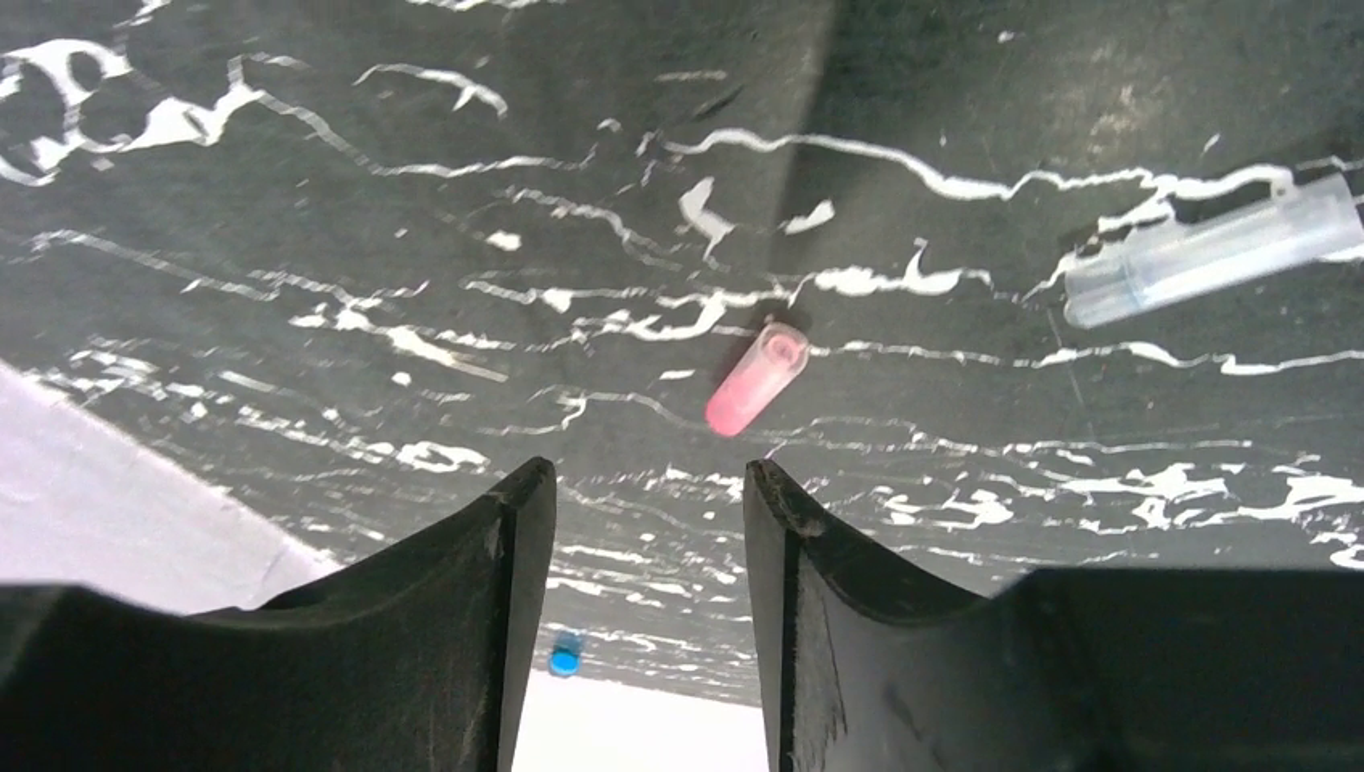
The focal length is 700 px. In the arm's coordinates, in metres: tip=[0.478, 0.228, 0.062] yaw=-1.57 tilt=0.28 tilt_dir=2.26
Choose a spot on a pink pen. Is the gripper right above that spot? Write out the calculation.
Pink pen: pixel (774, 361)
Where the gripper would land: (685, 320)
Error right in the picture ~ 0.023 m
Error up in the picture ~ 0.002 m
Picture right, in the arm's axes = (cos(yaw), sin(yaw)) = (cos(-1.57), sin(-1.57)) = (0.001, -1.000)
Picture up, in the arm's axes = (-sin(yaw), cos(yaw)) = (1.000, 0.001)
Move = error right * picture right + error up * picture up = 0.023 * (0.001, -1.000) + 0.002 * (1.000, 0.001) = (0.002, -0.023) m
Goal = tip + move = (0.478, 0.228) + (0.002, -0.023) = (0.480, 0.205) m
Length of the move = sqrt(0.002**2 + (-0.023)**2) = 0.023 m
Lined up (within 0.02 m)? 0.023 >= 0.02, so no
